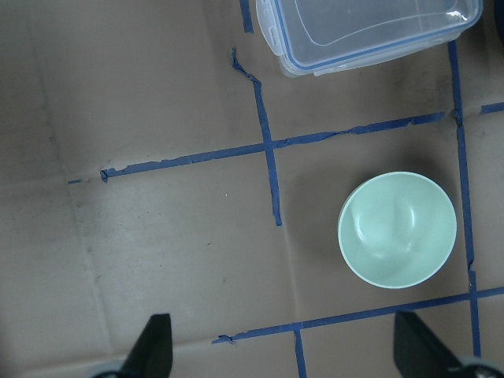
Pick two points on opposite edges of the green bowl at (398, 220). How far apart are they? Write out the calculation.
Real span ≈ 13.5 cm
Edge pixels: (397, 172), (397, 287)
Apparent span = 287 − 172 = 115 px
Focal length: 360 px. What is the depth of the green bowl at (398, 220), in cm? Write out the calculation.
Depth = focal length × real span ÷ apparent span = 360 × 13.5 ÷ 115 = 42.3 cm
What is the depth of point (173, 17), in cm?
42.4
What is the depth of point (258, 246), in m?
0.464
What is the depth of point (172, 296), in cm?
47.0
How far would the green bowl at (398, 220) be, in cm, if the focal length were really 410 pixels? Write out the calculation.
Depth = focal length × real span ÷ apparent span = 410 × 13.5 ÷ 115 = 48.1 cm
